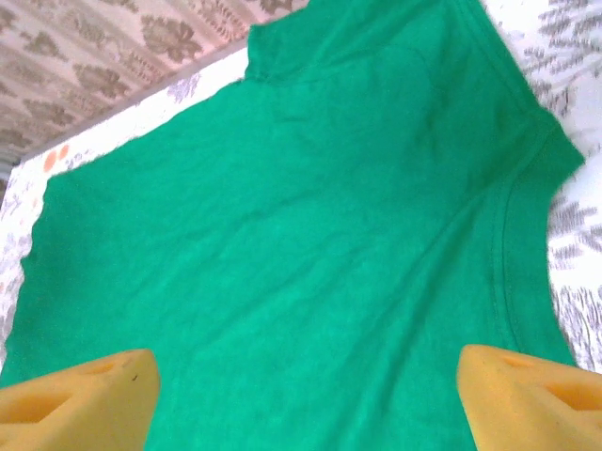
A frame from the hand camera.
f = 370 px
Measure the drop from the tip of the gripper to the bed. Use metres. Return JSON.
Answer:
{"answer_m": 0.136}
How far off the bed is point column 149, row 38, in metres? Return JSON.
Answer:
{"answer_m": 0.035}
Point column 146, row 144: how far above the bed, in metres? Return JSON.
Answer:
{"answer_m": 0.000}
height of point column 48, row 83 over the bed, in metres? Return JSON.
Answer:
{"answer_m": 0.057}
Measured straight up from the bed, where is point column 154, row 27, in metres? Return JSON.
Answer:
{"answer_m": 0.043}
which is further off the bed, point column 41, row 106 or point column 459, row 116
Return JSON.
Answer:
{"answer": "point column 41, row 106"}
